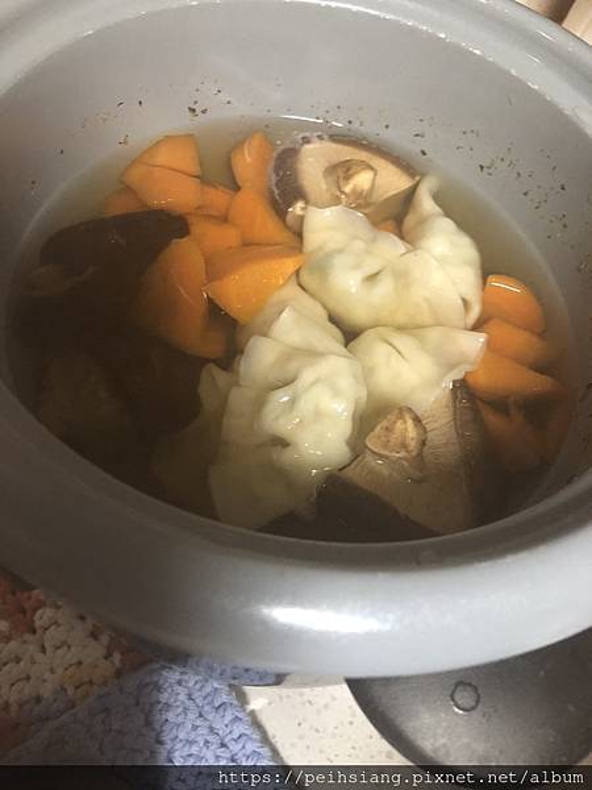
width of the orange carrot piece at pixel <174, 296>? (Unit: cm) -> Side to side, the width of the orange carrot piece at pixel <174, 296> is about 2.4 centimetres.
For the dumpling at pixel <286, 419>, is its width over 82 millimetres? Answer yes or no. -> No
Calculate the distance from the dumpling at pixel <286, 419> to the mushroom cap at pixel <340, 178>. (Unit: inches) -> The direct distance between the dumpling at pixel <286, 419> and the mushroom cap at pixel <340, 178> works out to 4.7 inches.
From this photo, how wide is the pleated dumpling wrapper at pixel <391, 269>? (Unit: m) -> The width of the pleated dumpling wrapper at pixel <391, 269> is 0.056 metres.
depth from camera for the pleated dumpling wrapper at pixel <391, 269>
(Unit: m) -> In this image, the depth of the pleated dumpling wrapper at pixel <391, 269> is roughly 0.456 metres.
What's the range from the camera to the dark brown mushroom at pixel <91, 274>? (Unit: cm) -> Measured from the camera, the dark brown mushroom at pixel <91, 274> is 42.7 centimetres away.
